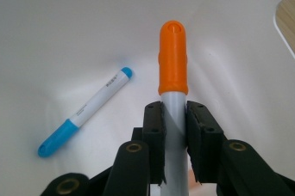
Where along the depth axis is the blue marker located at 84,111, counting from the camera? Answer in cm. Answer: Maybe 20.9cm.
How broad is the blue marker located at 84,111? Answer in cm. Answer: About 1.5cm across.
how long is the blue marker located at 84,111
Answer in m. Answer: It's 0.136m long.
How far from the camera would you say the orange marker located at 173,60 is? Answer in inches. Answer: I'd say 4.2in.
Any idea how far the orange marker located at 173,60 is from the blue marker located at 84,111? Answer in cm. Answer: Roughly 14.0cm.
